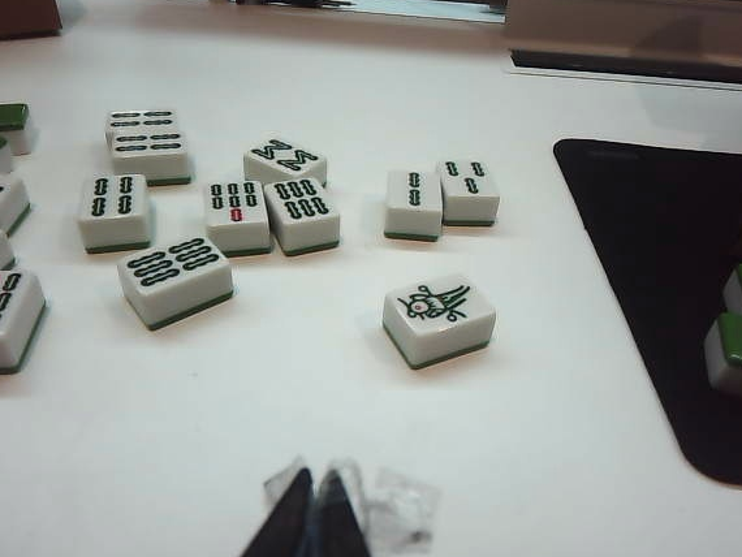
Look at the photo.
The real width of the white mahjong tile at pixel (172, 281) is roughly 1.9 in.
